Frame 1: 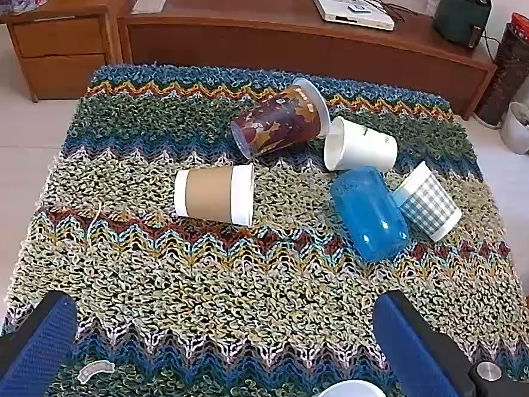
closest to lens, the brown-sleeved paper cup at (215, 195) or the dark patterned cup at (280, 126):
the brown-sleeved paper cup
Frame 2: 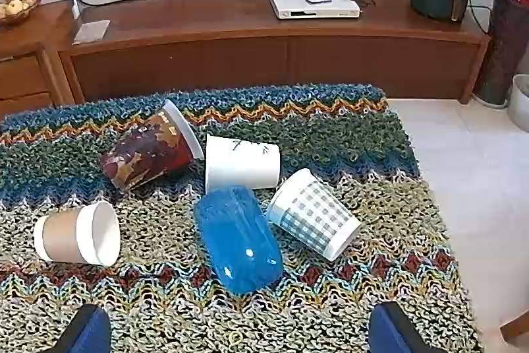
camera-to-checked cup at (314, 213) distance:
40.9 centimetres
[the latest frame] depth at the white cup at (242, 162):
46.3 centimetres
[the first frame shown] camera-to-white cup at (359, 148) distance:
43.9 centimetres
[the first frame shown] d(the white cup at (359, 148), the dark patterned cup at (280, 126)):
10.6 centimetres
